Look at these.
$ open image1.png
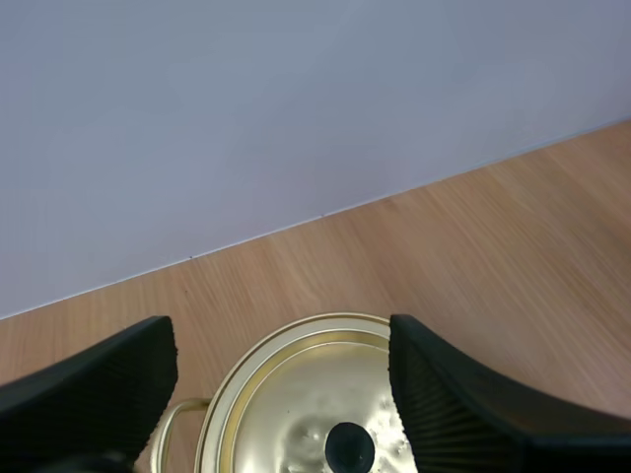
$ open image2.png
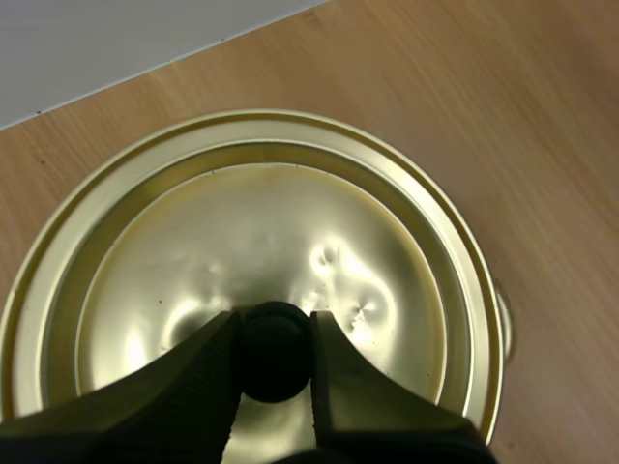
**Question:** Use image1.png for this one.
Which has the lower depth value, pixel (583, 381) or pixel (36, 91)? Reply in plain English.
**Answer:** It's pixel (36, 91).

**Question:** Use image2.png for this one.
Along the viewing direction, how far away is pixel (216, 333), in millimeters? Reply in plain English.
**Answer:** It's roughly 103 mm from the lens.

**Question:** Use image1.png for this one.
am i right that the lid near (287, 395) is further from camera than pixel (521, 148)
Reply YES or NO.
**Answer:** NO

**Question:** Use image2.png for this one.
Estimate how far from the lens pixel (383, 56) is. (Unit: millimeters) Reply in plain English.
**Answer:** Somewhere near 301 mm.

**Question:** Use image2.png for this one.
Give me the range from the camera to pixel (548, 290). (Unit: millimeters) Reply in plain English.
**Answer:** Depth: 270 mm.

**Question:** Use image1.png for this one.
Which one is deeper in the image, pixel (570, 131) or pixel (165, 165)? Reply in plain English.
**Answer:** Pixel (570, 131) is the more distant one.

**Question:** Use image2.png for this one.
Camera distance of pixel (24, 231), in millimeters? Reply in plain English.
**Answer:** 239 mm from the camera.

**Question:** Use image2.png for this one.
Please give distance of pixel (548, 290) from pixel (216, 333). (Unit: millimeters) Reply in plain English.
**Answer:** About 258 mm, straight-line.

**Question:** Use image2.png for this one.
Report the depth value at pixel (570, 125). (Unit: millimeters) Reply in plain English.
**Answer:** Its depth is about 306 mm.

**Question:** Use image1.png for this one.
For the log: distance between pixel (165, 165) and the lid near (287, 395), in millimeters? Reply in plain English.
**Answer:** About 182 mm apart.

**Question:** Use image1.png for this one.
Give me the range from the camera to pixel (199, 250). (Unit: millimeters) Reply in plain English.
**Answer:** Around 373 mm.

